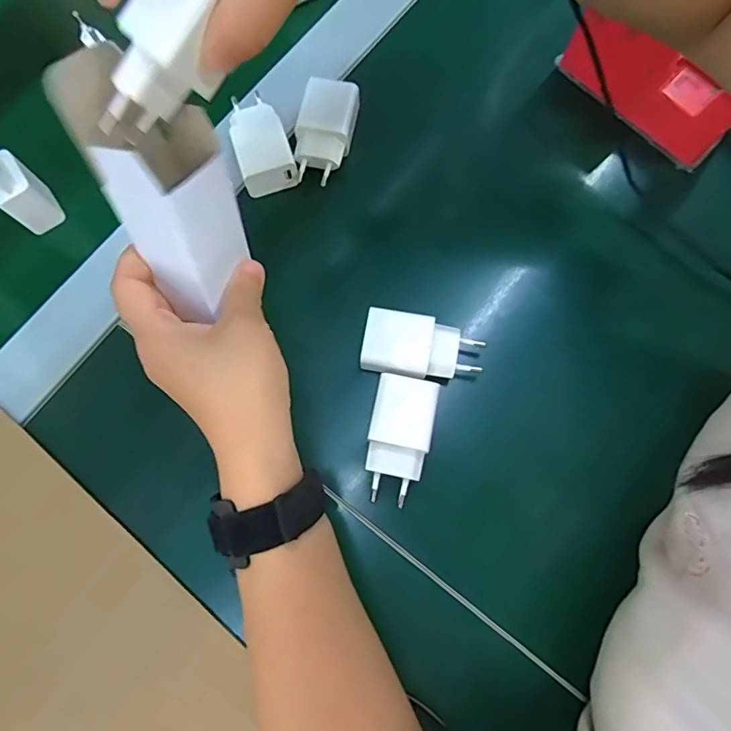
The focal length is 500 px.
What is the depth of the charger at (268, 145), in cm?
37.2
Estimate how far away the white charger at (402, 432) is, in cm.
32.2
